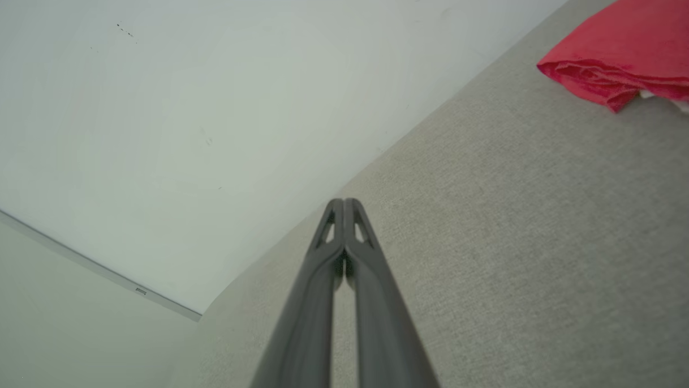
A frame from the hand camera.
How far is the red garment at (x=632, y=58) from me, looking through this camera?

Approx. 17.0 centimeters

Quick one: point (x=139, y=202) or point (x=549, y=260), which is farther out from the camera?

Point (x=139, y=202)

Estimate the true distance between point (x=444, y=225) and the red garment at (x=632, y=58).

Approx. 17.0 centimeters

